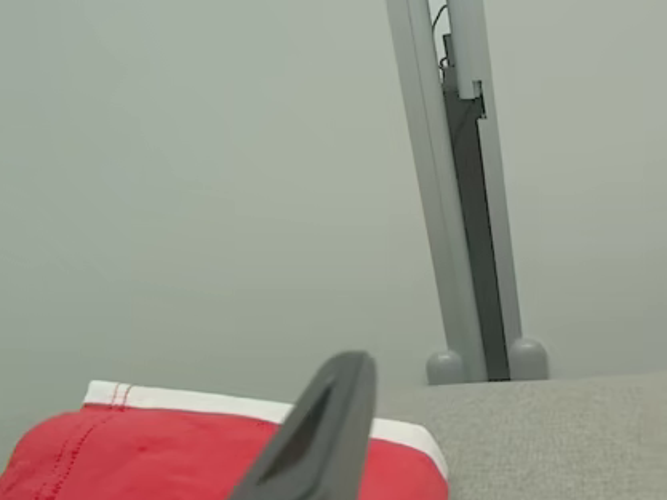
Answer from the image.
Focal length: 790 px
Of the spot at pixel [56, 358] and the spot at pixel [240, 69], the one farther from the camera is the spot at pixel [56, 358].
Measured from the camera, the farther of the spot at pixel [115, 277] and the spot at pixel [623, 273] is the spot at pixel [115, 277].
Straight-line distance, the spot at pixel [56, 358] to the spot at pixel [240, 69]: 392 millimeters.
